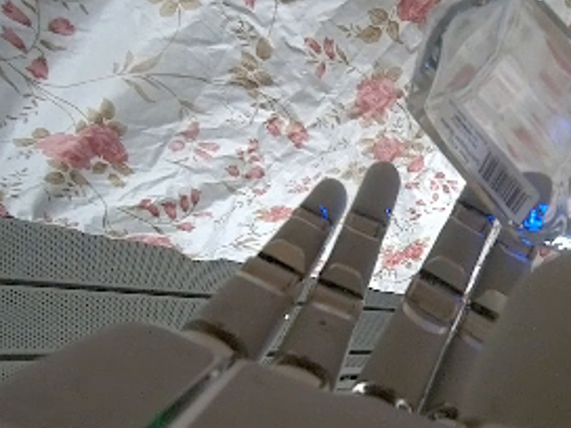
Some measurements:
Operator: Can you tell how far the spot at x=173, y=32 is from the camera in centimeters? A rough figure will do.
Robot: 58cm.
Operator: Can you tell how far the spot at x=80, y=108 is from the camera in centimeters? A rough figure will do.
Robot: 65cm.
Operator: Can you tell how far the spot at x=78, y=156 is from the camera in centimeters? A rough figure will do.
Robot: 70cm.
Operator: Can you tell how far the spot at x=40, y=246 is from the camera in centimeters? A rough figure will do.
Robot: 151cm.
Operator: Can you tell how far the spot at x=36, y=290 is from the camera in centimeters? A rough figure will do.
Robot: 147cm.
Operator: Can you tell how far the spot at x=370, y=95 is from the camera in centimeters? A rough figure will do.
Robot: 62cm.
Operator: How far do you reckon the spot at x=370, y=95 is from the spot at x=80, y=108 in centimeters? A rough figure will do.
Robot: 33cm.
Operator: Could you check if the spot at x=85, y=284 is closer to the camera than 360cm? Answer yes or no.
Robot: Yes.
